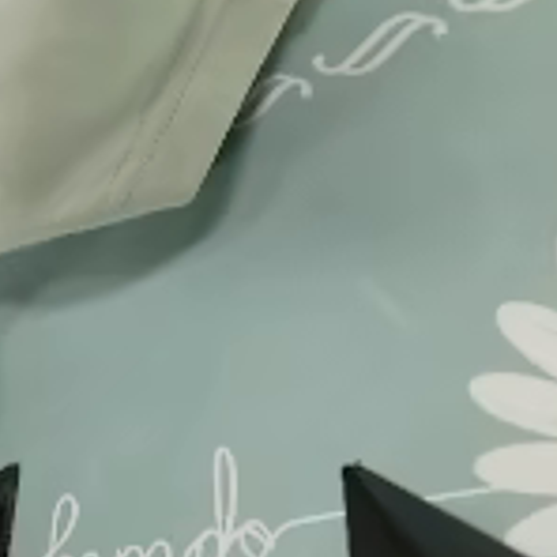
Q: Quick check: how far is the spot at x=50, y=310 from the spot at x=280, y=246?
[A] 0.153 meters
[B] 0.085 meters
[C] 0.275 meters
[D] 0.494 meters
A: B
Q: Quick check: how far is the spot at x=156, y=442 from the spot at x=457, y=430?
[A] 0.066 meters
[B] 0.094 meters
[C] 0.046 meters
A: B
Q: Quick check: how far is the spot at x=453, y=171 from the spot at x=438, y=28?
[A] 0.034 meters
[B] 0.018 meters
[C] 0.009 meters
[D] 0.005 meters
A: A
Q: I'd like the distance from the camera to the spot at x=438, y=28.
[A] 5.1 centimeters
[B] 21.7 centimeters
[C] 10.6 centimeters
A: B
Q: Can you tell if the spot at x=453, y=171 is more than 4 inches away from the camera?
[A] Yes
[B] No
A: A
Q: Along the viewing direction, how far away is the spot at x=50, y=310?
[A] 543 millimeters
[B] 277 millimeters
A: B
